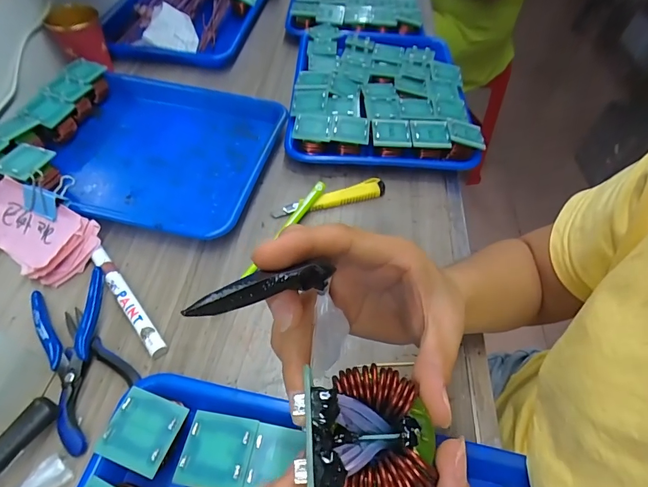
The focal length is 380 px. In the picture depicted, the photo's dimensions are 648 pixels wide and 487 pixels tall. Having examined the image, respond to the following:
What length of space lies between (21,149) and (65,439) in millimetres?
322

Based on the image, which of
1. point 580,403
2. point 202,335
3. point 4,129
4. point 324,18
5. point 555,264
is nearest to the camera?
point 580,403

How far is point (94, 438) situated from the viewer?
0.30 meters

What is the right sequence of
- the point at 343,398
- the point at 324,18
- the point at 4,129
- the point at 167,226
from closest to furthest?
the point at 343,398, the point at 167,226, the point at 4,129, the point at 324,18

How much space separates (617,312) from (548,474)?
4.36 inches

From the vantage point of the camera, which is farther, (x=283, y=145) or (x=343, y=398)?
(x=283, y=145)

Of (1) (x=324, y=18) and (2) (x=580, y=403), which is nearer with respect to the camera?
(2) (x=580, y=403)

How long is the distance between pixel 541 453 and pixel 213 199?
389mm

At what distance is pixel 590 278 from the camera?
0.944 feet

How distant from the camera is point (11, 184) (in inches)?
15.59

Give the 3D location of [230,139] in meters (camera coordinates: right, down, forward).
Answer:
(-0.128, -0.141, 0.518)

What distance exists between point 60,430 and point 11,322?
0.13 meters

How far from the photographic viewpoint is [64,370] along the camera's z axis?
1.031 ft

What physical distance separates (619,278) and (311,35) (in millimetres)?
614

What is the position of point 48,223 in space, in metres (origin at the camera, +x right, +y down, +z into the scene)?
(-0.286, -0.020, 0.395)

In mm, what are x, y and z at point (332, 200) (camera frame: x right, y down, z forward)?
(10, -51, 454)

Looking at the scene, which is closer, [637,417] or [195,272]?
[637,417]

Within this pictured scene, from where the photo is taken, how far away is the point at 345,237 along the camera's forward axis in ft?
0.50

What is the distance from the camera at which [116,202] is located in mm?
448

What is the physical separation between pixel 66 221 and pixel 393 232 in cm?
34.8

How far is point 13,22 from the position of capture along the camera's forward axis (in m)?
0.51

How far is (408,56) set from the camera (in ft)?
1.91

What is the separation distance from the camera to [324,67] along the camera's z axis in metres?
0.58
